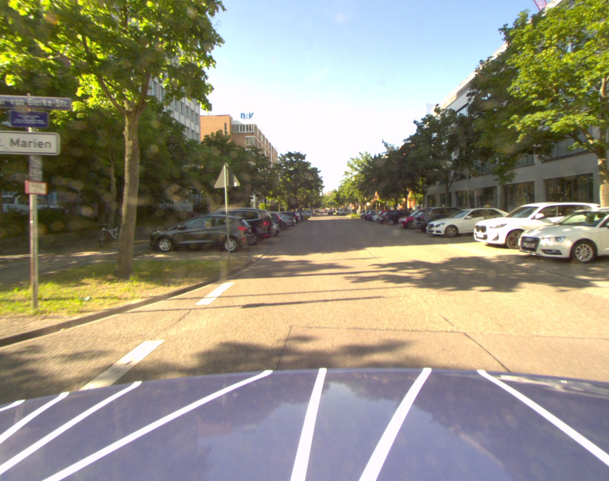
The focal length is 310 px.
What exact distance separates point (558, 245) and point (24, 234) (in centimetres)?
1988

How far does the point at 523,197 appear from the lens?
26347 mm

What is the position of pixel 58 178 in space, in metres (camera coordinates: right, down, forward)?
(-11.53, -2.98, 15.20)

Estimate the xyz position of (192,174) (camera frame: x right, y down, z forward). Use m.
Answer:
(-8.12, -4.89, 22.93)

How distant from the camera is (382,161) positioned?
41488 mm

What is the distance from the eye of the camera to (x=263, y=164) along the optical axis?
35956 mm

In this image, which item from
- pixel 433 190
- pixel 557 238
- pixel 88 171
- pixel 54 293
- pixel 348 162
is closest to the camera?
pixel 54 293

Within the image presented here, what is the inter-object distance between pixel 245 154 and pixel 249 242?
28352mm

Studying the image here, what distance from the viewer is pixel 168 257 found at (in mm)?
11844

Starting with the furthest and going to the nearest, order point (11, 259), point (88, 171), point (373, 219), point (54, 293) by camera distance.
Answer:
point (373, 219), point (88, 171), point (11, 259), point (54, 293)

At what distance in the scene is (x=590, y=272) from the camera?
7186 millimetres

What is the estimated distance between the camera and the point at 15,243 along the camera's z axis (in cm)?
1360

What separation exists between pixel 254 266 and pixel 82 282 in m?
4.23

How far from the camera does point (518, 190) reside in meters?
27.5

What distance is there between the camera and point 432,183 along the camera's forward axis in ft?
134

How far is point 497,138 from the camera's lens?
16.0 meters

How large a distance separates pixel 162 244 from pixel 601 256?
1395 cm

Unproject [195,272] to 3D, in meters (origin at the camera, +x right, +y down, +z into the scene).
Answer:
(-2.81, 0.80, 8.39)

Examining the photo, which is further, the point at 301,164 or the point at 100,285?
the point at 301,164

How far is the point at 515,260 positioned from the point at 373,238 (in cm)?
806

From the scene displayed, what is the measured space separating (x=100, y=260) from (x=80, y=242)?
281 inches

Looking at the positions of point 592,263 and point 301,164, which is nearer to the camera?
point 592,263

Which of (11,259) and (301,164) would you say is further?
(301,164)
